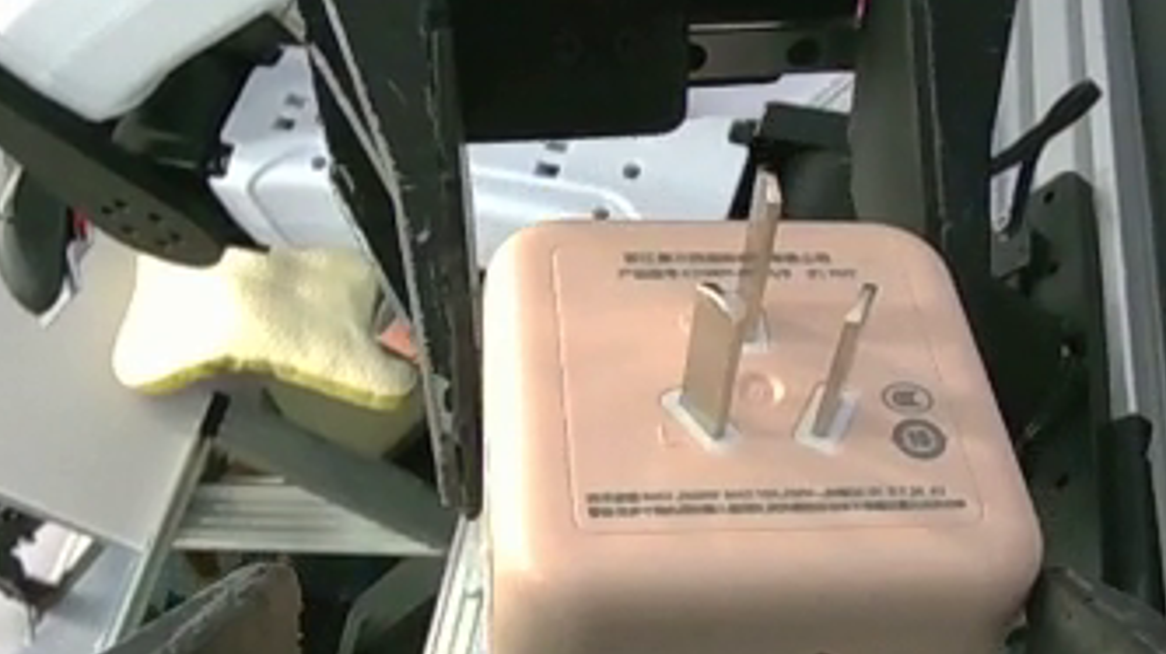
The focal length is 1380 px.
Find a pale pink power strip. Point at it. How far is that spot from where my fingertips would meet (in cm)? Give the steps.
Where the fingertips would meet: at (659, 589), depth ≈ 14.9 cm
Pale pink power strip: at (768, 543), depth ≈ 13.3 cm
Ahead = object depth - fingertip depth = 13.3 - 14.9 = -1.6 cm
Right of the fingertips ≈ 1.1 cm
Down from the fingertips ≈ -0.6 cm
Straight-line distance = √(ahead² + right² + down²) = √((-1.6)² + 1.1² + (-0.6)²) = 2.0 cm
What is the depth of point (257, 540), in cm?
258.8
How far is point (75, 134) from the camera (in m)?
0.463
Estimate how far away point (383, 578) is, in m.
2.849
